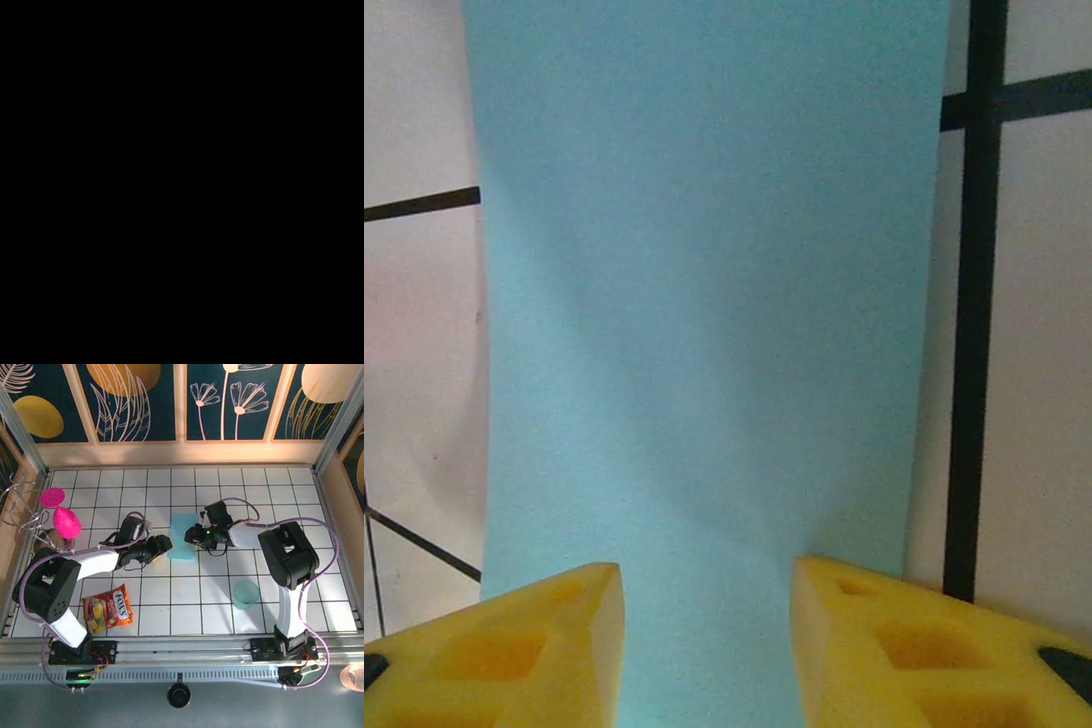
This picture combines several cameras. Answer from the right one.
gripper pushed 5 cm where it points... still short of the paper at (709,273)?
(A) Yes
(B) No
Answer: (B)
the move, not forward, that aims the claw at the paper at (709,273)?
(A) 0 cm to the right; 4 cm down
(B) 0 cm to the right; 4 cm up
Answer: (B)
